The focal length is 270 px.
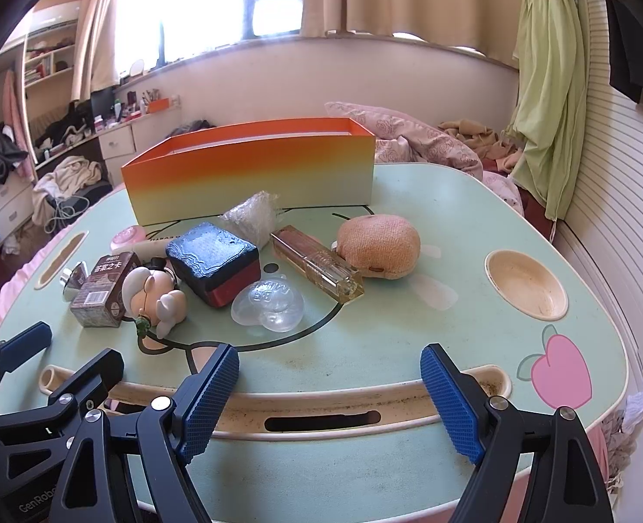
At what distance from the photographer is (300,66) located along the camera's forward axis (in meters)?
1.067

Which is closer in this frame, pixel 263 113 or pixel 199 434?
pixel 199 434

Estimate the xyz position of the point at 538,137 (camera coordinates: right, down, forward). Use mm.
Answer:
(547, -331, 455)

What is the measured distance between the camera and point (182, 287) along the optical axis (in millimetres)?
160

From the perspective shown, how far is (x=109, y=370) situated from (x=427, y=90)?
1.366 metres

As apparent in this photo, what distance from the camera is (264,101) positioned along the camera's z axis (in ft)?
4.018

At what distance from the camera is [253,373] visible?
114 mm

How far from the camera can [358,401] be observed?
0.348 feet

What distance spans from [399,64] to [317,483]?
1364mm

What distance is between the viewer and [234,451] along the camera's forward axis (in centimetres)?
8.3

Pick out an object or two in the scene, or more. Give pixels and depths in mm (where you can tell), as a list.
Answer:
- clear shell (269, 306)
- peach pouch (380, 251): 145 mm
- black block (215, 260): 138 mm
- brown card pack (102, 288): 131 mm
- orange-to-cream box (252, 177): 220 mm
- amber bottle (317, 262): 154 mm

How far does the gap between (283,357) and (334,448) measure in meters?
0.051

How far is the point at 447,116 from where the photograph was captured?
3.377 ft

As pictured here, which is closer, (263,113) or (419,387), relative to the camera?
(419,387)

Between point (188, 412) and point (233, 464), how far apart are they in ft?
0.125

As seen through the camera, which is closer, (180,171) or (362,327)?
(362,327)

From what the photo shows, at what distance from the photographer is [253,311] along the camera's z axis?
0.424 feet

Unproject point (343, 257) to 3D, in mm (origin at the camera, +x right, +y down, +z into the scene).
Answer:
(13, -2, 156)
